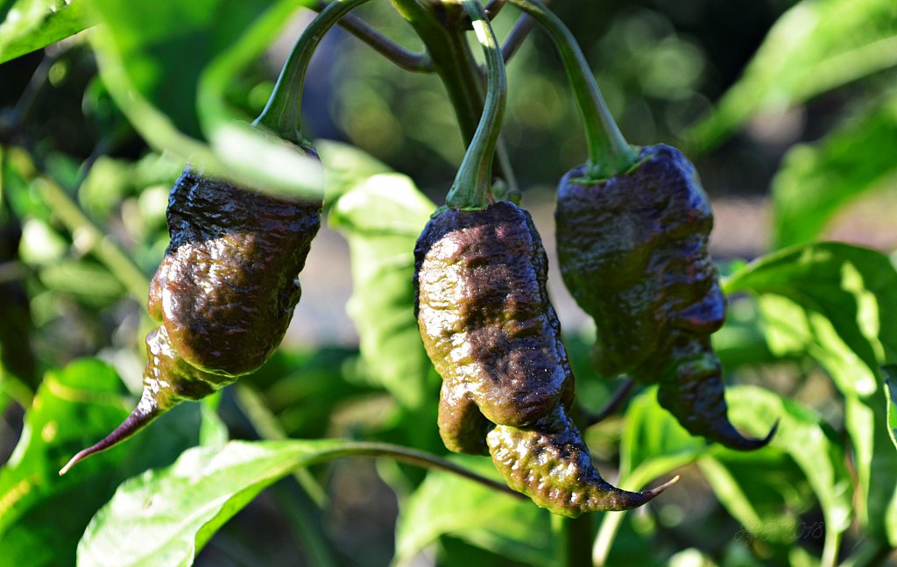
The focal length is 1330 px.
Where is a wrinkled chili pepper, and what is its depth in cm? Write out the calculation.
Pixel: (506, 357)
Edges: (447, 207), (565, 514)
Apparent size = sqrt((565 - 447)^2 + (514 - 207)^2) = 329 px
Actual size: about 5.1 cm
Depth = focal length * actual size / apparent size = 1330 * 5.1 / 329 = 20.6 cm
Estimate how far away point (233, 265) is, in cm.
20.4
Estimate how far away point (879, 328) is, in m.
0.259
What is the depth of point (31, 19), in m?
0.198
